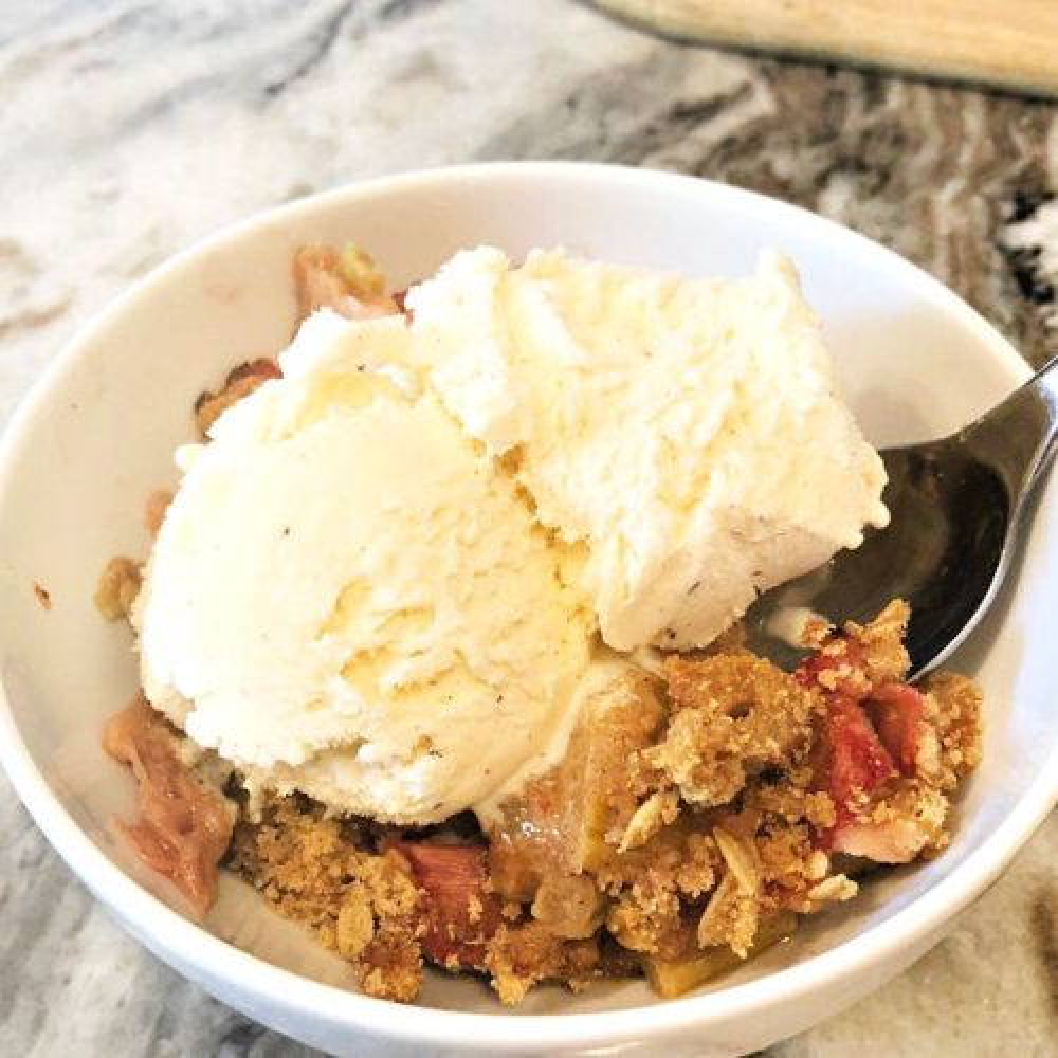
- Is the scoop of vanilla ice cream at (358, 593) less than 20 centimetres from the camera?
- No.
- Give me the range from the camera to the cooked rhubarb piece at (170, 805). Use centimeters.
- The depth is 27.3 centimetres.
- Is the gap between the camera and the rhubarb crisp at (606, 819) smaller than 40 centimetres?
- Yes.
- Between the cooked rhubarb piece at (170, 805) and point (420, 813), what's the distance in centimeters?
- It's about 3.3 centimetres.
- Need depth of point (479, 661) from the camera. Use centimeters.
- I'd say 26.6 centimetres.
